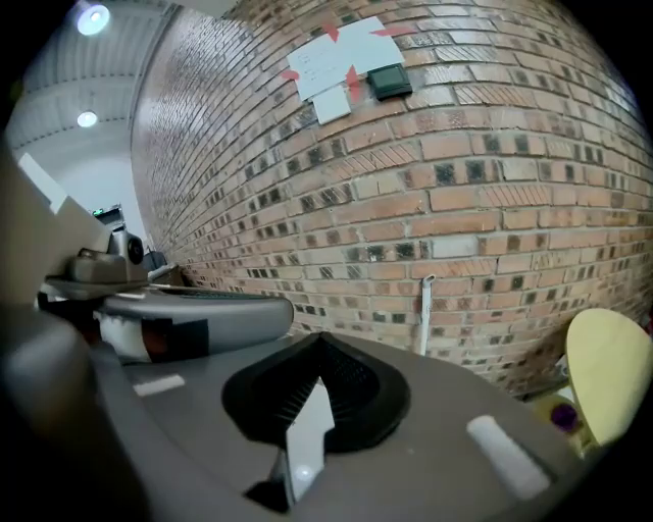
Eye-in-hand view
Quick one: the surface at (307,256) or the surface at (414,267), which is farther out from the camera?
Answer:
the surface at (307,256)
Depth of the surface at (453,348) from the viewer?
Answer:
42.3 centimetres
Can you estimate how far the surface at (453,348) is from the surface at (414,267)?
Answer:
37.6 centimetres
What is the depth value of the surface at (280,205)?
Answer:
50.1 centimetres
If I'm looking through this camera, how far away is the surface at (265,307)?
Answer:
8.5 centimetres
The surface at (415,154) and the surface at (267,139): which one is nearer to the camera?
Answer:
the surface at (415,154)
